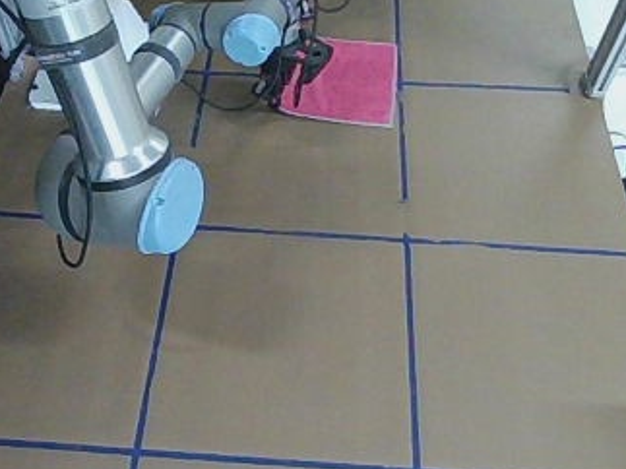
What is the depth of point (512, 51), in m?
1.521
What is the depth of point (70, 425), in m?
1.044
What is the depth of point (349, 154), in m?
1.348
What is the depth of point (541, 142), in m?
1.371
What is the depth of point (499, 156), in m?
1.349
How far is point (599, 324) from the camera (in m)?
1.140
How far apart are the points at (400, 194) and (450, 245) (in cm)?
13.7
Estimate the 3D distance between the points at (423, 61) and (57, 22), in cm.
97.5
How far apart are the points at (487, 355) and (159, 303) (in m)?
0.528
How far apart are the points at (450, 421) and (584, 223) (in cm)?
46.5
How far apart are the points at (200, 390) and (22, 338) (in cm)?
30.1
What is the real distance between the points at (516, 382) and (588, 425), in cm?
11.4
